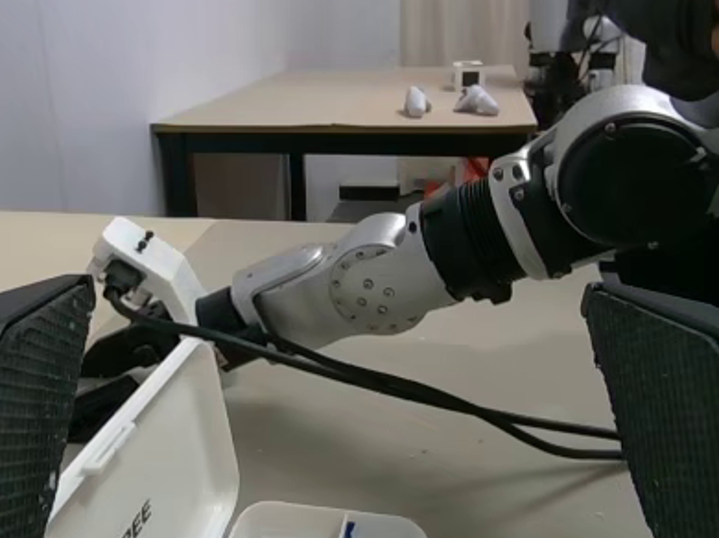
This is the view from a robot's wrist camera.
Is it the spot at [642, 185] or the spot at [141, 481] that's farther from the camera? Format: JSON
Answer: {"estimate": "spot at [642, 185]"}
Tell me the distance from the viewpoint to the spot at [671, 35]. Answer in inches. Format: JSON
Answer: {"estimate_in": 34.3}
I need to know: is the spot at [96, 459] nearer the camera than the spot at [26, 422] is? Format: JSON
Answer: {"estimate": false}
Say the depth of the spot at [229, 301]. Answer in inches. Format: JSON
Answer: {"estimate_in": 16.1}
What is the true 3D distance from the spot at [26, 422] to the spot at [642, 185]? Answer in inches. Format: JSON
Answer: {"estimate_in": 10.9}
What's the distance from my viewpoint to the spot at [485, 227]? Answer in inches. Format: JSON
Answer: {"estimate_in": 13.8}
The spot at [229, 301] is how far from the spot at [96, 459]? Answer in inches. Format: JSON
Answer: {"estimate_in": 7.5}
